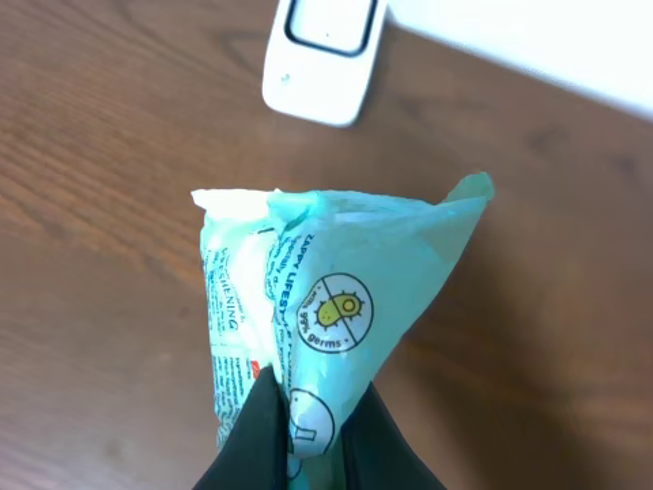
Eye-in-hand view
Prompt: what is distance of the spot at (x=244, y=26) to the camera
Measure in centimetres. A rough figure will do.
Response: roughly 44 cm

Prompt: what is distance of the spot at (x=287, y=104) to the camera
Measure in centimetres. A rough figure will do.
Response: roughly 39 cm

Prompt: what is distance of the spot at (x=629, y=164) to the camera
Measure in centimetres. A rough figure will do.
Response: roughly 46 cm

Prompt: what is distance of the spot at (x=370, y=399) to the camera
Measure in centimetres. A rough figure will do.
Response: roughly 8 cm

Prompt: what is distance of the spot at (x=116, y=340) to the camera
Measure in centimetres. A rough figure will do.
Response: roughly 31 cm

Prompt: what is distance of the spot at (x=484, y=389) to the camera
Measure in centimetres. A rough figure will do.
Response: roughly 35 cm

Prompt: How far back from the lens is the spot at (x=144, y=251) in centimetres? A rough figure will do.
Response: roughly 34 cm

